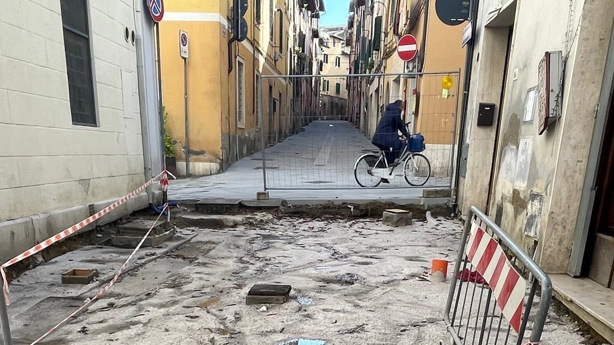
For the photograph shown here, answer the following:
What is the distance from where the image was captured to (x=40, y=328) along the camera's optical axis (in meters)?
2.59

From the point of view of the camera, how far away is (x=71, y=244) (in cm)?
425

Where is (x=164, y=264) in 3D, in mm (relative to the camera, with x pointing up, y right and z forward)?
(-974, -1508, 3904)

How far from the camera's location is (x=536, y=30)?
3473mm

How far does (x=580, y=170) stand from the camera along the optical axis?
2814mm

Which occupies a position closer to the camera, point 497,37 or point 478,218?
point 478,218

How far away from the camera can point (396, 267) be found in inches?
148

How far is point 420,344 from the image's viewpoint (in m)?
2.35

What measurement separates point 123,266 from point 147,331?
1.24 meters

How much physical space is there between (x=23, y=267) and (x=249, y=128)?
9511mm

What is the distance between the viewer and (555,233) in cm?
291

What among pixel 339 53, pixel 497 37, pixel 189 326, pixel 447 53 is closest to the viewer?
pixel 189 326

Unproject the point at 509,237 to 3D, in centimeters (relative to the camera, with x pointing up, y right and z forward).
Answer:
(-33, 101, 185)

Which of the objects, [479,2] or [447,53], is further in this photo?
[447,53]

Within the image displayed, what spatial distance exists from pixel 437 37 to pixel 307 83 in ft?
53.3

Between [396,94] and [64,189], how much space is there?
10.5 meters

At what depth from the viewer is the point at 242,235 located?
5.00 meters

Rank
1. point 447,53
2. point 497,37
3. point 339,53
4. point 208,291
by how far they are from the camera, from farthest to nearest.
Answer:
point 339,53 > point 447,53 > point 497,37 > point 208,291

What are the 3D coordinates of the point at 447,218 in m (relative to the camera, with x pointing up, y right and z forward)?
(-0.73, 2.22, 5.81)

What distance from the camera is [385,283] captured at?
337cm

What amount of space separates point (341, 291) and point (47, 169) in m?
3.29

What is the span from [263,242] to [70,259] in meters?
2.13

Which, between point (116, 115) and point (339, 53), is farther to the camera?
point (339, 53)
